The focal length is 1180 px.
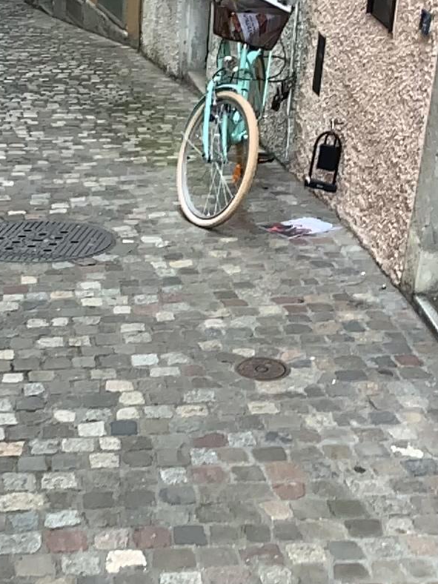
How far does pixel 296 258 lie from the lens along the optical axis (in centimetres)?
496

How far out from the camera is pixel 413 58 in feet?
14.7

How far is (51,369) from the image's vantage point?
3.88m

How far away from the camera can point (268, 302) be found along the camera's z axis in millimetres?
4491

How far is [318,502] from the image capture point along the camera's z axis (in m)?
3.14

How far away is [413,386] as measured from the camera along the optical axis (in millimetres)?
3850

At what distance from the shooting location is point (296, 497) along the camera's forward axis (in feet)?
10.4

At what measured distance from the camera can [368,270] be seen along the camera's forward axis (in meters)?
4.84

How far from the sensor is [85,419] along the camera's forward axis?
3.55 metres
